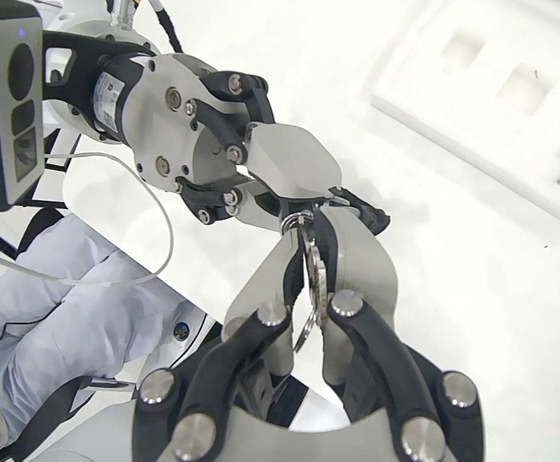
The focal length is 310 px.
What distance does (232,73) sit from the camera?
0.156 metres

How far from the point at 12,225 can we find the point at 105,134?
6.687ft

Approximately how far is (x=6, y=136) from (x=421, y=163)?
408 millimetres

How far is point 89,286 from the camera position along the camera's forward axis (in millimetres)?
704

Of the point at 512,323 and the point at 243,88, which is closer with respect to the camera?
the point at 243,88

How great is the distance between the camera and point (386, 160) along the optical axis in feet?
1.356

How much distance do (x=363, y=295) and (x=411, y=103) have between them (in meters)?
0.355

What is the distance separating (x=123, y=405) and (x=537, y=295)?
60.2 centimetres

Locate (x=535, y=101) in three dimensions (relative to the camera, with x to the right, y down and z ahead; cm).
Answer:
(30.5, -15.7, 31.6)

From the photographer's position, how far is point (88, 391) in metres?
0.754

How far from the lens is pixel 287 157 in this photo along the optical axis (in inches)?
5.76

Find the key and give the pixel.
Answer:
(314, 276)

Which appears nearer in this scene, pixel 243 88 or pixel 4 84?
pixel 4 84

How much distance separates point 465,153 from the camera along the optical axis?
1.161 ft

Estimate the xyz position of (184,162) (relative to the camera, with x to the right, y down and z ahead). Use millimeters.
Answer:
(-54, -39, 178)

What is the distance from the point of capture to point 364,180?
425 millimetres

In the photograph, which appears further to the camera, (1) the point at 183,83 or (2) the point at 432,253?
(2) the point at 432,253

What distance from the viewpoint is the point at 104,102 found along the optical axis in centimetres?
18.8
